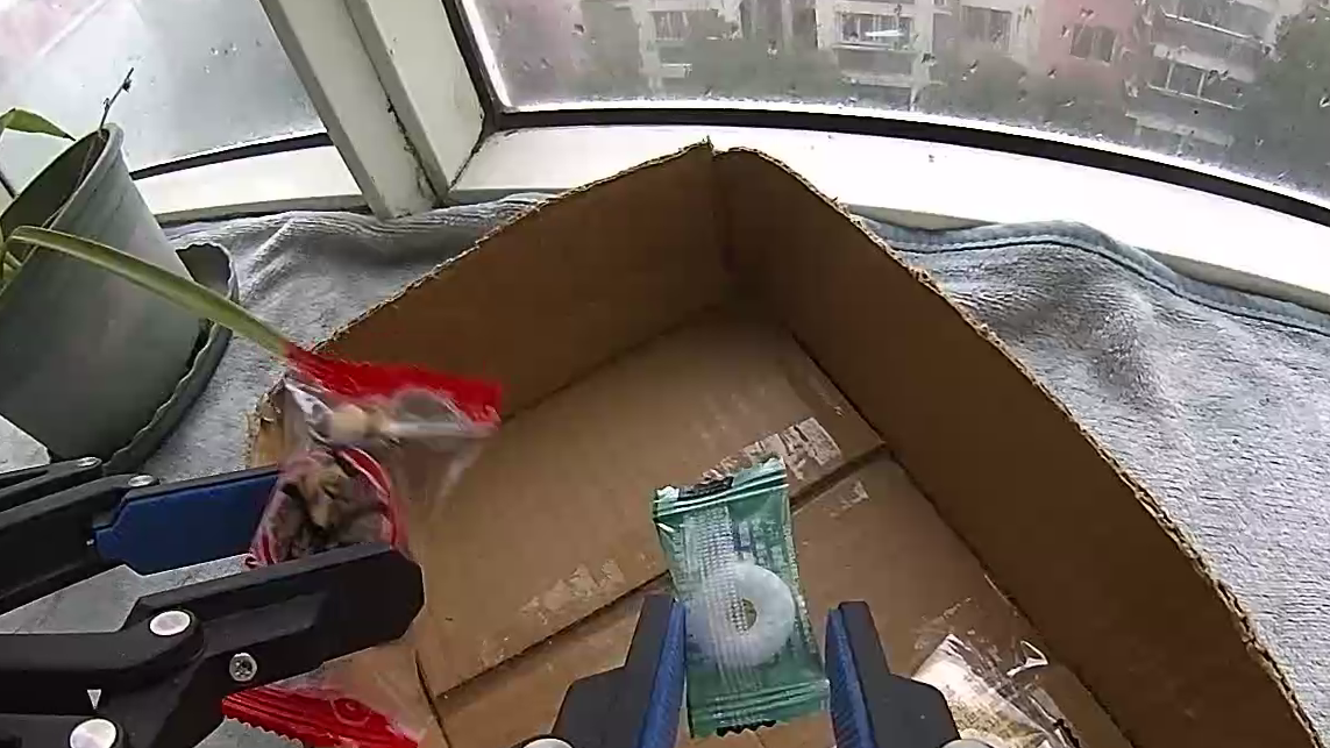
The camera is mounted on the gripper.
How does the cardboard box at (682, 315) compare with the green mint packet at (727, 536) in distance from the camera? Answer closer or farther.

Farther

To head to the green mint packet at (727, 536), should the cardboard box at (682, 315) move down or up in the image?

Down

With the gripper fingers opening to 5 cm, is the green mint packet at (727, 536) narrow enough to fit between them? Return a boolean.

True

